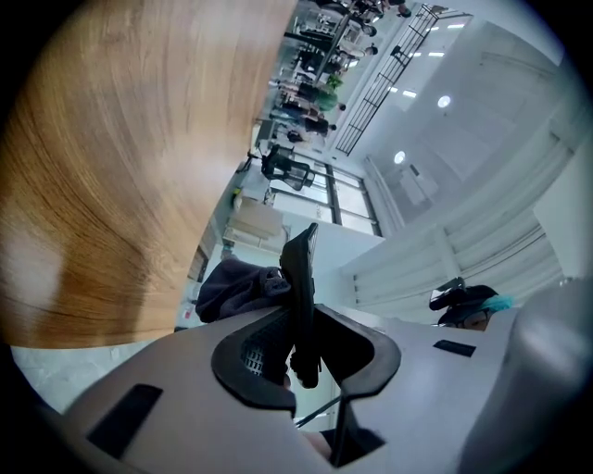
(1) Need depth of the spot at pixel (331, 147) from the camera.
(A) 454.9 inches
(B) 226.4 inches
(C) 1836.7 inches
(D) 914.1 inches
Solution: B
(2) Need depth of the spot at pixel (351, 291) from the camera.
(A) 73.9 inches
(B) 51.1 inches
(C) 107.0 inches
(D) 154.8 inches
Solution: C
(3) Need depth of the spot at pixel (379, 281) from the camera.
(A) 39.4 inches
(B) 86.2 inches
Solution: B
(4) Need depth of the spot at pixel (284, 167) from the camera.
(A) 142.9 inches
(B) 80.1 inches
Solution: B
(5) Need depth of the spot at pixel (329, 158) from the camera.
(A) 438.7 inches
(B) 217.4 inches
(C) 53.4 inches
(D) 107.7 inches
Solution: B
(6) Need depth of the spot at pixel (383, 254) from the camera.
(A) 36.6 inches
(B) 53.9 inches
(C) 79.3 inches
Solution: C
